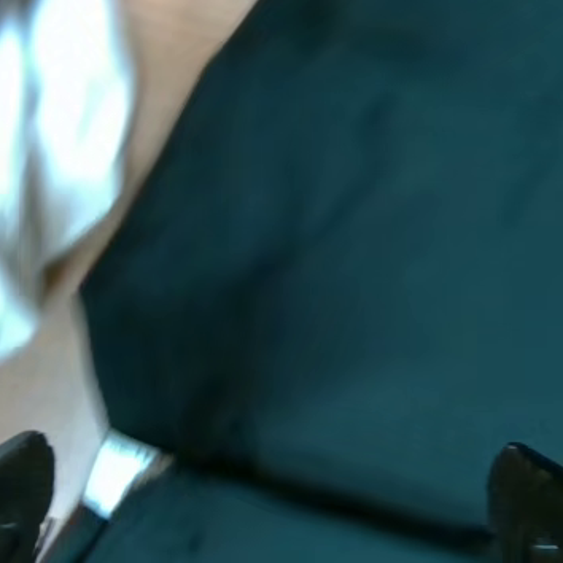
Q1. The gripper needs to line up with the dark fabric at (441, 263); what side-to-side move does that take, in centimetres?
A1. 6.8 centimetres right

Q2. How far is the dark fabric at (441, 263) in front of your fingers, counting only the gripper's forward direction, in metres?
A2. 0.121 metres

